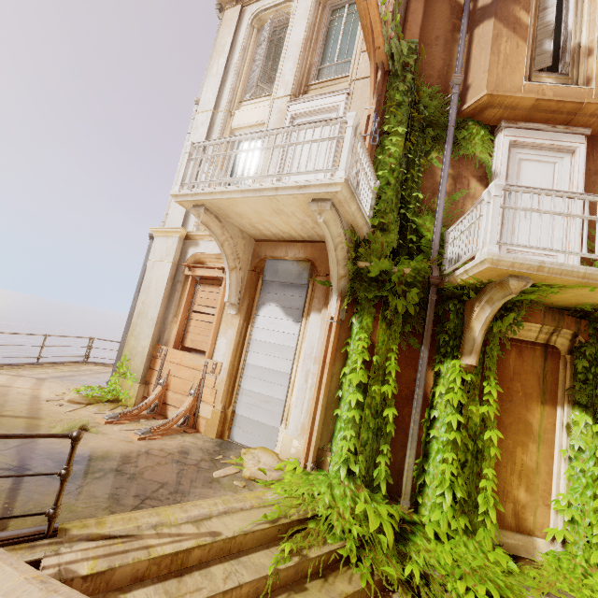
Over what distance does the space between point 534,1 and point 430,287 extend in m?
6.79

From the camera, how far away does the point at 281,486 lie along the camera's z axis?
189 inches

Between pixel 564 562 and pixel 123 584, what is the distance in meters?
6.22

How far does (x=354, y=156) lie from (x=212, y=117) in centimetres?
625

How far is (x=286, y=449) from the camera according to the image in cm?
571

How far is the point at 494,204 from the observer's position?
4.23 metres

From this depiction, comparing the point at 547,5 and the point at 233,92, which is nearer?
the point at 547,5

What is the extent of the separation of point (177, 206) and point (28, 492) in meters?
7.09

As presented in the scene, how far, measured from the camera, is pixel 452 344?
540 cm

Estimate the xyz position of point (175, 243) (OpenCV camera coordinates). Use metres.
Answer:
(-3.35, -1.50, 8.09)

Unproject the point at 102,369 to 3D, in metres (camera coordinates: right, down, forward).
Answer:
(-7.41, 2.66, 11.27)

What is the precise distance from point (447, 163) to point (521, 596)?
7136mm

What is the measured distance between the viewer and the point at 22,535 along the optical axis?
109 inches

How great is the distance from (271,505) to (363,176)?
5420 millimetres

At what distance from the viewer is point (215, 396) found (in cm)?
670

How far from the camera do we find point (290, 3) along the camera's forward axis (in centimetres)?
878

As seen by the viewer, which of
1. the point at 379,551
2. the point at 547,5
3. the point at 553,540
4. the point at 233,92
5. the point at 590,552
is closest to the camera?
the point at 379,551

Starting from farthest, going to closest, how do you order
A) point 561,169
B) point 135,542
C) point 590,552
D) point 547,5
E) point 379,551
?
point 547,5
point 561,169
point 590,552
point 379,551
point 135,542

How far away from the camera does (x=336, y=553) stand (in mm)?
3904

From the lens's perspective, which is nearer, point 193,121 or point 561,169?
point 561,169

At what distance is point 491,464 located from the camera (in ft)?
16.7

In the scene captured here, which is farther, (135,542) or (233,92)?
(233,92)

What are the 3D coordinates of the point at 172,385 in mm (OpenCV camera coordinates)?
(-3078, 2101, 7270)
